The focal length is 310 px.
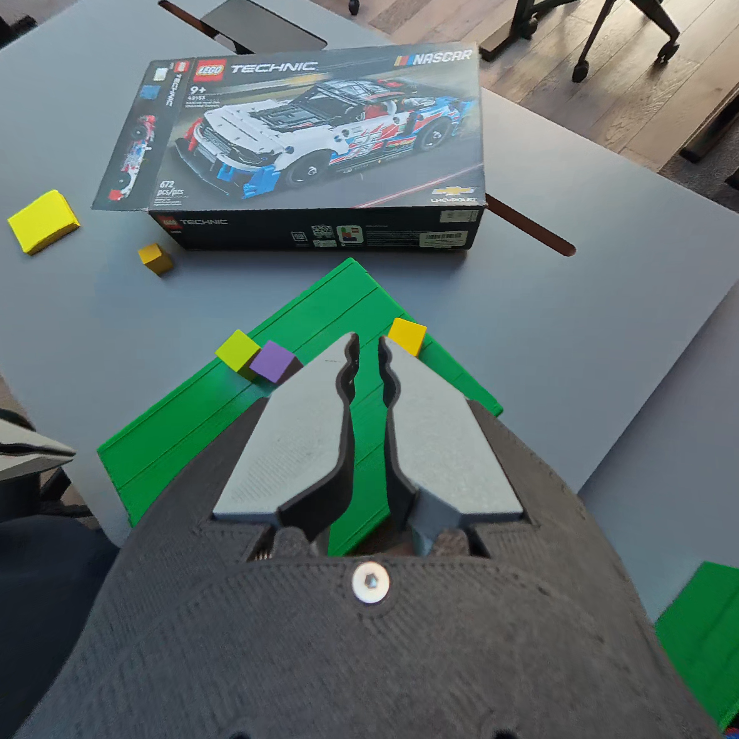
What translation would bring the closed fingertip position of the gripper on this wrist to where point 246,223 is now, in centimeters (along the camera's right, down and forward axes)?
(-14.6, -16.0, 21.5)

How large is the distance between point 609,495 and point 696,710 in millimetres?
396

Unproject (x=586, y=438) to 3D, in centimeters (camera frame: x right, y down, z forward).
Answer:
(22.1, 7.1, 31.6)

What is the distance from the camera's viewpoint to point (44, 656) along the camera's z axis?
213mm

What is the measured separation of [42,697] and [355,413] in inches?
10.60

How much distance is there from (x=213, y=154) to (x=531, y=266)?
41.0cm

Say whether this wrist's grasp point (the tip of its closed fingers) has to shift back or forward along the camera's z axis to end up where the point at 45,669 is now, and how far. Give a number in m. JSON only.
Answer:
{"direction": "forward", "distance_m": 0.056}

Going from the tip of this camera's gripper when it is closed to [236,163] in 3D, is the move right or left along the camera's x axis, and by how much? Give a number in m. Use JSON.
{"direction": "left", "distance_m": 0.159}

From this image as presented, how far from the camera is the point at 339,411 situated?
0.300 ft

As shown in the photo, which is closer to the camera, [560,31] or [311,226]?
[311,226]

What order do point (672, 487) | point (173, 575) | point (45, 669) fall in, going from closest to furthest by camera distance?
point (173, 575)
point (45, 669)
point (672, 487)

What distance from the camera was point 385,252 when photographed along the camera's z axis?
400 mm

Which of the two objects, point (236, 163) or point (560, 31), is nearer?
point (236, 163)

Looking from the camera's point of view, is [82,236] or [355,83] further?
[82,236]

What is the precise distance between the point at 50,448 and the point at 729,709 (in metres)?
0.558

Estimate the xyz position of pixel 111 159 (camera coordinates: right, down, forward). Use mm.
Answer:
(-319, -259, 382)

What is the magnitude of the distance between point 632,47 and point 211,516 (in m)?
2.444

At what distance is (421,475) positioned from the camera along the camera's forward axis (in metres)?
0.072

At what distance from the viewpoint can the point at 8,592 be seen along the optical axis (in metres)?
0.230

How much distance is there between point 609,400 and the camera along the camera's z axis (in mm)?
326

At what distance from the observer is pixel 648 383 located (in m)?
0.327

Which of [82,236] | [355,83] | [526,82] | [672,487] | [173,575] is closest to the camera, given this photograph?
[173,575]

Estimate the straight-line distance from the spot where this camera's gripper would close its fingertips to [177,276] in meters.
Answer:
0.384

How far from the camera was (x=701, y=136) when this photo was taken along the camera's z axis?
127.2cm

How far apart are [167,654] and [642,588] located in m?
0.464

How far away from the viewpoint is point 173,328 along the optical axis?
393 millimetres

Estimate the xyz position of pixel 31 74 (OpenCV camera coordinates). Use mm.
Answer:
(-621, -541, 570)
